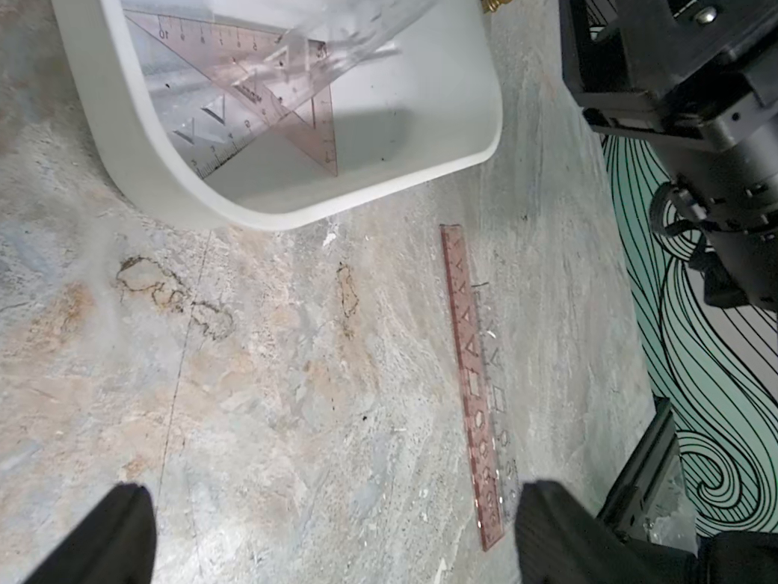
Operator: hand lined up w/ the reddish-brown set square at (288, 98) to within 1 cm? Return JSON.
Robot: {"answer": false}
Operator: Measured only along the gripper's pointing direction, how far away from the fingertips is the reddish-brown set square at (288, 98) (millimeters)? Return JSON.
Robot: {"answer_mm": 211}
